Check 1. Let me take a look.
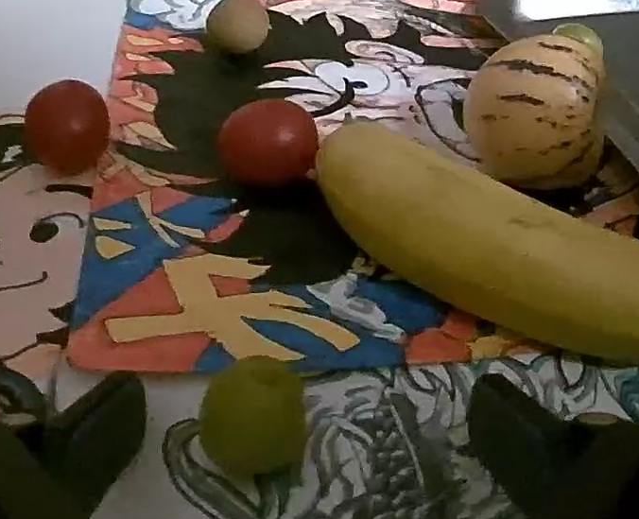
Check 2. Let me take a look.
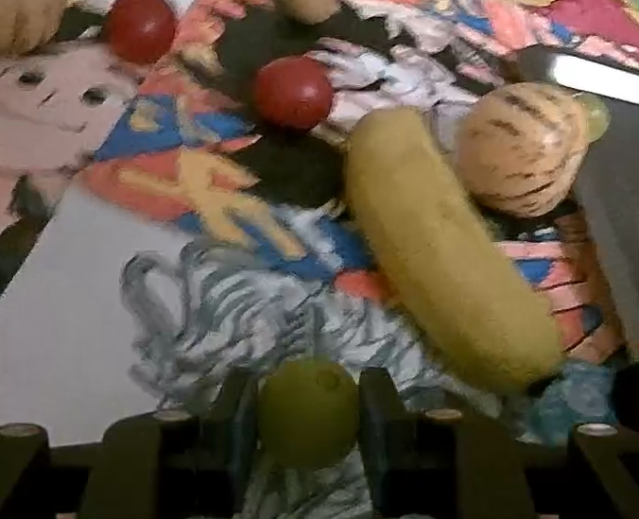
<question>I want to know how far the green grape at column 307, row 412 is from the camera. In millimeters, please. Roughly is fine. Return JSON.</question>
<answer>{"answer_mm": 144}</answer>
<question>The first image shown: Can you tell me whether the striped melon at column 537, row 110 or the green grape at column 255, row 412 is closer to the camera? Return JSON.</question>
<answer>{"answer": "green grape"}</answer>
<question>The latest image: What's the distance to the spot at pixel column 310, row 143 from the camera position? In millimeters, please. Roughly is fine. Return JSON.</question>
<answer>{"answer_mm": 278}</answer>
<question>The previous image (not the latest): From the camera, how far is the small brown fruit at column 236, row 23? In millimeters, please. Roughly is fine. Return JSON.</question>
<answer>{"answer_mm": 292}</answer>
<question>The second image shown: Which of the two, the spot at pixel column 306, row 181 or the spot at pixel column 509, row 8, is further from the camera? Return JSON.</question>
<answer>{"answer": "spot at pixel column 509, row 8"}</answer>
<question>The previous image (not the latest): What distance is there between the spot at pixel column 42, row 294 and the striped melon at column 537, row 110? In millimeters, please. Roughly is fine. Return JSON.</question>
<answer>{"answer_mm": 162}</answer>
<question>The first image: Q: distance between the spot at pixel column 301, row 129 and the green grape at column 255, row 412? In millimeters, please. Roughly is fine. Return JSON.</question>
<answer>{"answer_mm": 109}</answer>
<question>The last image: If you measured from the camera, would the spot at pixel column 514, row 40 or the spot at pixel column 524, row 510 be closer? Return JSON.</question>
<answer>{"answer": "spot at pixel column 524, row 510"}</answer>
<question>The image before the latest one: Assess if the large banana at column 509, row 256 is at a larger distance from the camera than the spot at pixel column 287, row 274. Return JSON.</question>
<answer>{"answer": false}</answer>
